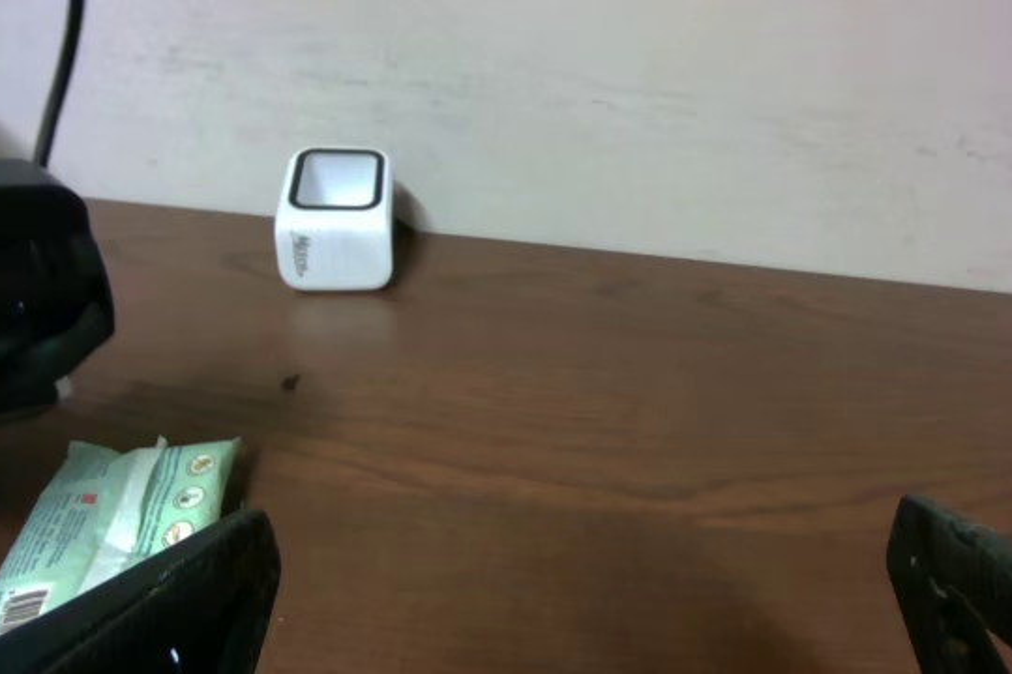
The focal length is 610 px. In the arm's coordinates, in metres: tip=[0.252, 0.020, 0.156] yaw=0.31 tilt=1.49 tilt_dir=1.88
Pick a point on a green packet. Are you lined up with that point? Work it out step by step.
Green packet: at (130, 502)
Going straight down, the gripper lands: below the image
Offset right in the image ≈ -0.187 m
Offset up in the image ≈ 0.128 m
Image right, in the arm's axes = (cos(yaw), sin(yaw)) = (cos(0.31), sin(0.31)) = (0.952, 0.305)
Image up, in the arm's axes = (-sin(yaw), cos(yaw)) = (-0.305, 0.952)
Move = offset right × image right + offset up × image up = -0.187 × (0.952, 0.305) + 0.128 × (-0.305, 0.952) = (-0.217, 0.065) m
New position = tip + move = (0.252, 0.020) + (-0.217, 0.065) = (0.035, 0.085) m
Length of the move = √((-0.217)² + 0.065²) = 0.227 m
Lined up (within 0.02 m)? 0.227 ≥ 0.02, so no
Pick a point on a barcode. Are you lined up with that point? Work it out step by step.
Barcode: at (25, 605)
Going straight down, the gripper lands: below the image
Offset right in the image ≈ -0.197 m
Offset up in the image ≈ 0.081 m
Image right, in the arm's axes = (cos(yaw), sin(yaw)) = (cos(0.31), sin(0.31)) = (0.952, 0.305)
Image up, in the arm's axes = (-sin(yaw), cos(yaw)) = (-0.305, 0.952)
Move = offset right × image right + offset up × image up = -0.197 × (0.952, 0.305) + 0.081 × (-0.305, 0.952) = (-0.212, 0.017) m
New position = tip + move = (0.252, 0.020) + (-0.212, 0.017) = (0.040, 0.037) m
Length of the move = √((-0.212)² + 0.017²) = 0.213 m
Lined up (within 0.02 m)? 0.213 ≥ 0.02, so no
